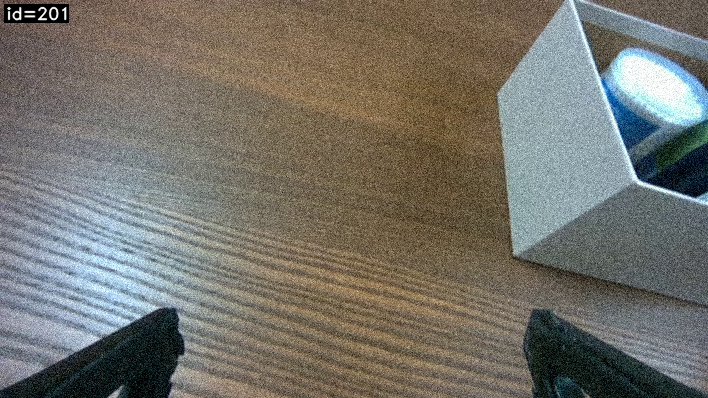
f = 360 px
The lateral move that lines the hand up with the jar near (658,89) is 23 centimeters right.
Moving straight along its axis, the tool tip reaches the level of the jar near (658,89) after 21 centimeters.
